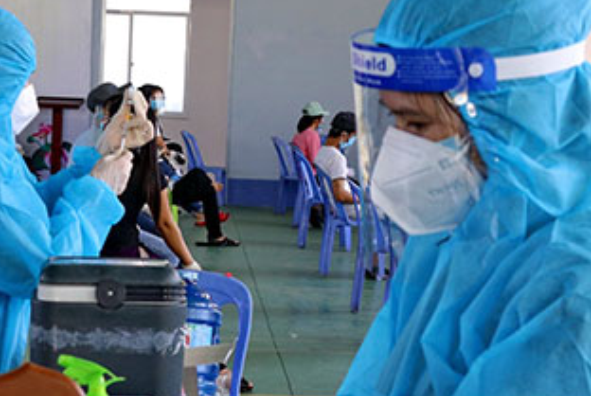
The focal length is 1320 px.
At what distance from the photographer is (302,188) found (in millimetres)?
10099

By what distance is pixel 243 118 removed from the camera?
40.7 feet

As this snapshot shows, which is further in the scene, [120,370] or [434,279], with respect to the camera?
[120,370]

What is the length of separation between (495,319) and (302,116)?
10644mm

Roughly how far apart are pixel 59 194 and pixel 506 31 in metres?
2.16

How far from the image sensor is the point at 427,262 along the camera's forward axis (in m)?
1.47

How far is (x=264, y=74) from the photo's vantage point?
1238 centimetres

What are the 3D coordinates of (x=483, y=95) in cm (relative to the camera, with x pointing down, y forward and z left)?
(-10, 132, -19)

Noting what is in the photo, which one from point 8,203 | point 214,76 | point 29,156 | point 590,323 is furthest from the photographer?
point 214,76

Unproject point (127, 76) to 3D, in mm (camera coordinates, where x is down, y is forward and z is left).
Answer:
(-1365, 14920, 1889)

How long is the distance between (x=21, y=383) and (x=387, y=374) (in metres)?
0.39

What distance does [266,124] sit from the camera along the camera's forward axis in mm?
12415

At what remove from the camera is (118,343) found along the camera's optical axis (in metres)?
2.09

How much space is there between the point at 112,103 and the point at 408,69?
365 centimetres

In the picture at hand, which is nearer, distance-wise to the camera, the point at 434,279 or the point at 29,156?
the point at 434,279

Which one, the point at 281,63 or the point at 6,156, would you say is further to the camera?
the point at 281,63

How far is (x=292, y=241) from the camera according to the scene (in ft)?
32.9

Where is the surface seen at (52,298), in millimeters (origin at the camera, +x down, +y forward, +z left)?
(158, 2081, 384)

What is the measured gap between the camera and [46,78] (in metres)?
11.7

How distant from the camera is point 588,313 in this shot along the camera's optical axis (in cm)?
122

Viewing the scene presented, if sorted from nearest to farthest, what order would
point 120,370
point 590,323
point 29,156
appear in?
point 590,323, point 120,370, point 29,156

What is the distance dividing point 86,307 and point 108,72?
12843 millimetres

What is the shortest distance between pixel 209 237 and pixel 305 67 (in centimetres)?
332
